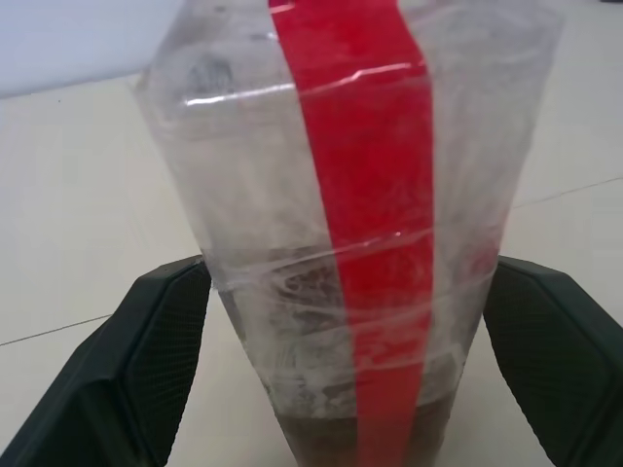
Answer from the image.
**Question:** The spot at pixel (329, 402) — depth?
**Answer:** 0.070 m

**Question:** What depth would a depth sensor at the camera report for the spot at pixel (304, 310)?
**Answer:** 0.064 m

**Question:** Between the spot at pixel (450, 340) and the spot at pixel (161, 315), how far is it?
**Answer:** 0.058 m

